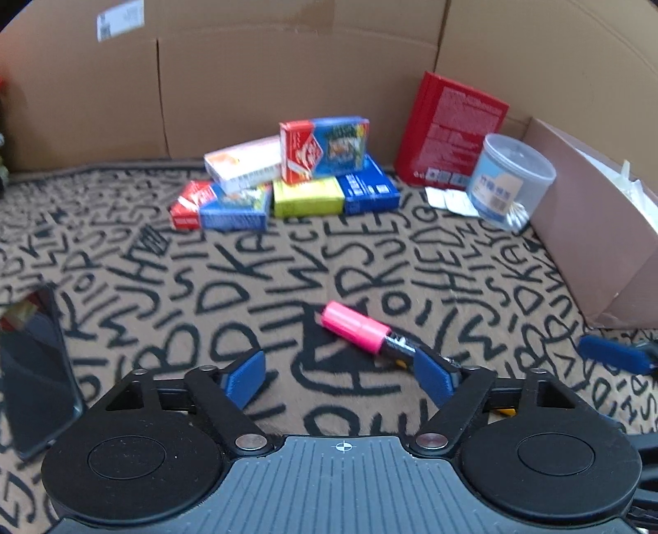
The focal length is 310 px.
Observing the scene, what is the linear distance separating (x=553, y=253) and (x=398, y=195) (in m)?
0.193

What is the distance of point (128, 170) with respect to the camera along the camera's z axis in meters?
0.329

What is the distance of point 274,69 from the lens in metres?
0.291

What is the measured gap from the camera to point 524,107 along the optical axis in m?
0.314

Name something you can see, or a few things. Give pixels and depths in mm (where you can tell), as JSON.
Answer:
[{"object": "pink cap", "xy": [355, 327], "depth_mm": 186}, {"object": "dark phone", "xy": [33, 370]}, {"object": "white packet", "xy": [450, 201], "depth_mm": 319}, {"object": "brown container box", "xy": [592, 247], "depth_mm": 228}, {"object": "red box", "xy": [448, 136], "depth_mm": 310}]

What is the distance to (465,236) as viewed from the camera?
29.8 cm

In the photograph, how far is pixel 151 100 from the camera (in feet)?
0.960

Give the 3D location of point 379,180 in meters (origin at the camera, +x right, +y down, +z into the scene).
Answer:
(0.041, -0.106, 0.315)

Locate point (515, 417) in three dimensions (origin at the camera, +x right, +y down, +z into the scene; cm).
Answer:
(4.3, 3.4, 6.1)

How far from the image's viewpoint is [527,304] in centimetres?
23.8

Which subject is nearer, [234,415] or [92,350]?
[234,415]

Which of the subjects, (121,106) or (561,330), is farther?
(121,106)

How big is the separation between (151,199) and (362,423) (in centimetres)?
31.1

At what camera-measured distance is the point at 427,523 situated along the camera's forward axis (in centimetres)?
3.7

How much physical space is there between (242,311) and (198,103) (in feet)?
0.944

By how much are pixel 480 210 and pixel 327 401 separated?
0.902 ft

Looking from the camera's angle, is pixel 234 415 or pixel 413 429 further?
pixel 413 429

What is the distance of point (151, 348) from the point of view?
0.168 m
